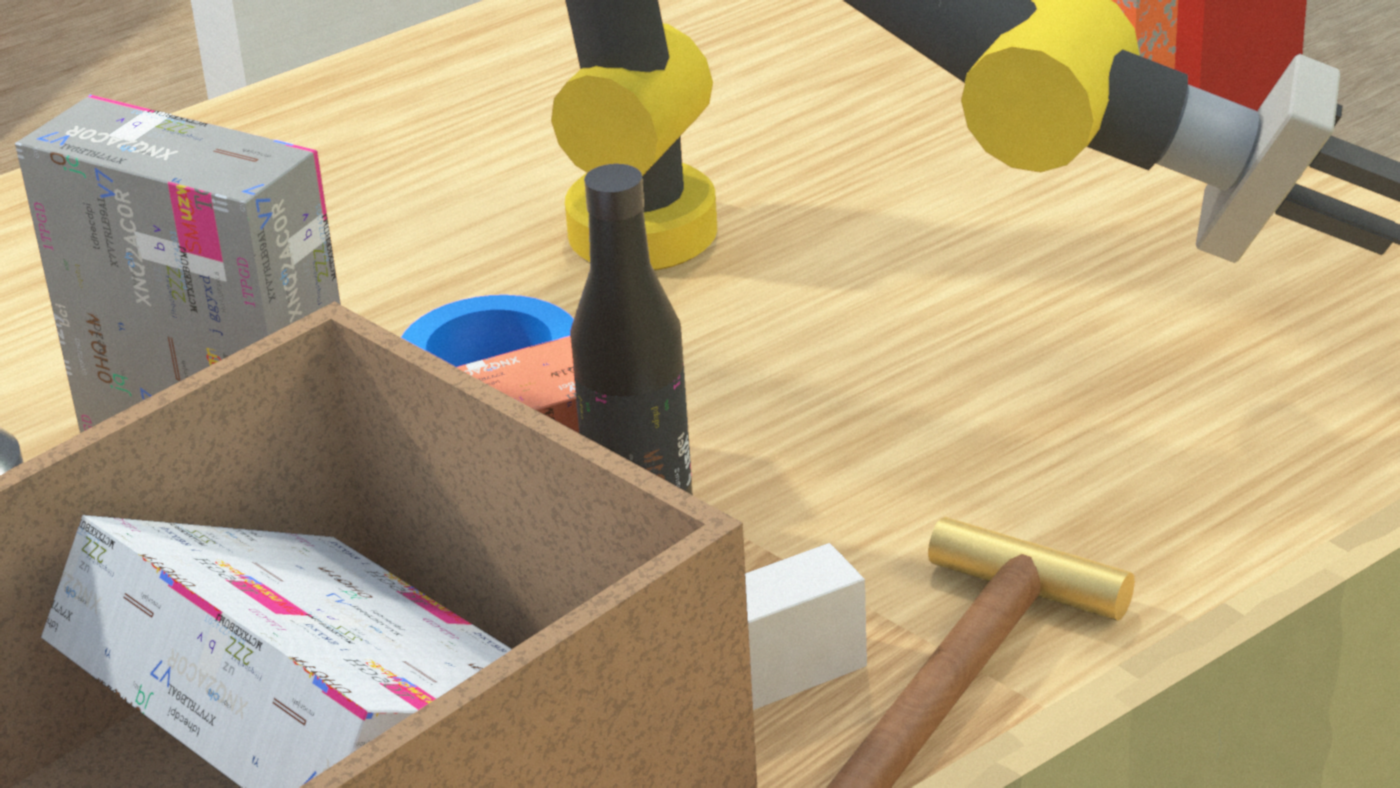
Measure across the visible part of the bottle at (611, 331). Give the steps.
Physical span ≈ 5.9 cm
Edges: (570, 335), (680, 327)
Span in pixels = √((680 − 570)² + (335 − 327)²) = 110 px
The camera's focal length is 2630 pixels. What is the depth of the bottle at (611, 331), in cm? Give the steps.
Depth = focal length × physical span ÷ span in pixels = 2630 × 5.9 ÷ 110 = 141.1 cm
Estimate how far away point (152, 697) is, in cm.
123.0
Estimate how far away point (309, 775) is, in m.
1.160
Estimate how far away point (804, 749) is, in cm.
133.0
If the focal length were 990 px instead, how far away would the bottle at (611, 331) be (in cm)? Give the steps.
Depth = focal length × physical span ÷ span in pixels = 990 × 5.9 ÷ 110 = 53.1 cm
